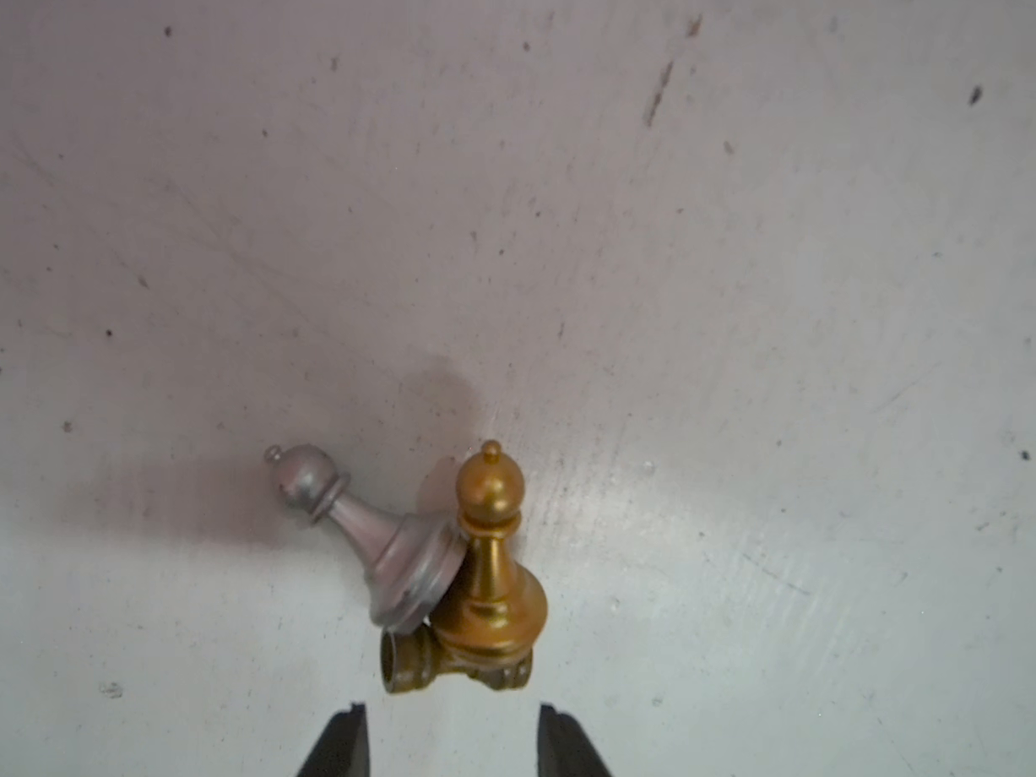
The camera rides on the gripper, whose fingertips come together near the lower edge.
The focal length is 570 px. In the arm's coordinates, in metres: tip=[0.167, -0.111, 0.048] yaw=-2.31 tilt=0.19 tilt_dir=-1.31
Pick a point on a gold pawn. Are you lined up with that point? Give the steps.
Gold pawn: at (486, 622)
Spot straight below the gripper: (437, 660)
Offset right in the picture ≈ 0.009 m
Offset up in the picture ≈ 0.011 m
Picture right, in the arm's axes = (cos(yaw), sin(yaw)) = (cos(-2.31), sin(-2.31)) = (-0.674, -0.739)
Picture up, in the arm's axes = (-sin(yaw), cos(yaw)) = (0.739, -0.674)
Move = offset right × picture right + offset up × picture up = 0.009 × (-0.674, -0.739) + 0.011 × (0.739, -0.674) = (0.002, -0.014) m
Target = tip + move = (0.167, -0.111) + (0.002, -0.014) = (0.169, -0.125) m
Distance to move = √(0.002² + (-0.014)²) = 0.014 m
Lined up (within 0.02 m)? 0.014 < 0.02, so yes
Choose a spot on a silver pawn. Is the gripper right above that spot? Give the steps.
Silver pawn: at (414, 548)
Spot straight below the gripper: (437, 660)
Offset right in the picture ≈ -0.004 m
Offset up in the picture ≈ 0.024 m
Picture right, in the arm's axes = (cos(yaw), sin(yaw)) = (cos(-2.31), sin(-2.31)) = (-0.674, -0.739)
Picture up, in the arm's axes = (-sin(yaw), cos(yaw)) = (0.739, -0.674)
Move = offset right × picture right + offset up × picture up = -0.004 × (-0.674, -0.739) + 0.024 × (0.739, -0.674) = (0.020, -0.013) m
Target = tip + move = (0.167, -0.111) + (0.020, -0.013) = (0.187, -0.124) m
Distance to move = √(0.020² + (-0.013)²) = 0.024 m
Lined up (within 0.02 m)? 0.024 ≥ 0.02, so no
